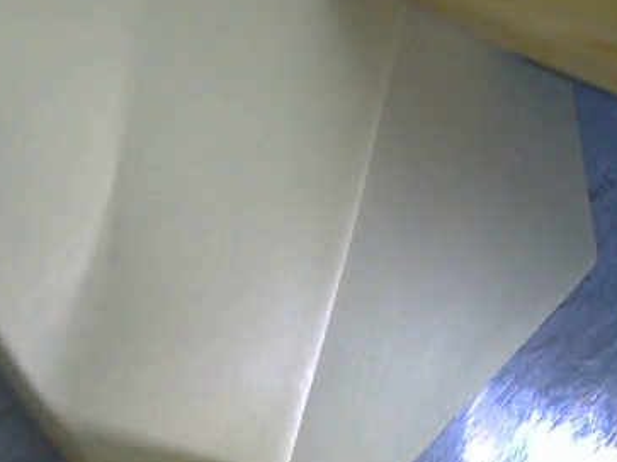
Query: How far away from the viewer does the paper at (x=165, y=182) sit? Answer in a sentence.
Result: From where the picture was taken, the paper at (x=165, y=182) is about 6.8 centimeters away.
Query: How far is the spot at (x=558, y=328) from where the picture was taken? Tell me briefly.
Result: The spot at (x=558, y=328) is at a depth of 13.0 centimeters.
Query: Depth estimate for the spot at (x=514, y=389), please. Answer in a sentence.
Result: The distance from the camera to the spot at (x=514, y=389) is 12.4 centimeters.
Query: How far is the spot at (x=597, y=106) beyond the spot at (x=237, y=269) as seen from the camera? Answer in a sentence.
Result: The depth offset of the spot at (x=597, y=106) relative to the spot at (x=237, y=269) is 4.7 centimeters.
